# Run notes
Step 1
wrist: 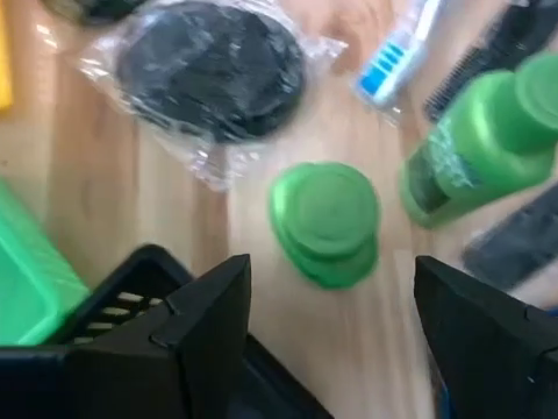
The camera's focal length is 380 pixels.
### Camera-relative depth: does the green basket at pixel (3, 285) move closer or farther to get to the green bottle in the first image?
closer

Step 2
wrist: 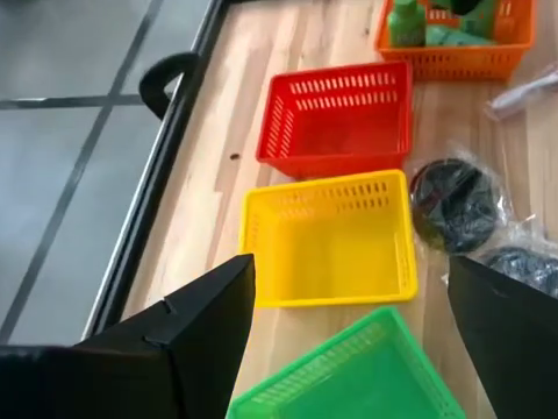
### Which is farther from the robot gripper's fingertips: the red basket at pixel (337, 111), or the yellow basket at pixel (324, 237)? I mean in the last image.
the red basket

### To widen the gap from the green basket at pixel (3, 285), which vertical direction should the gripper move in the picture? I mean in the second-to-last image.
up

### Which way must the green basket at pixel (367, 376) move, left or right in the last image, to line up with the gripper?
left

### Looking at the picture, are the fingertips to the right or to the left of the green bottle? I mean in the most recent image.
left

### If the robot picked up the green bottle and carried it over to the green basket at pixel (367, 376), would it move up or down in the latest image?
down

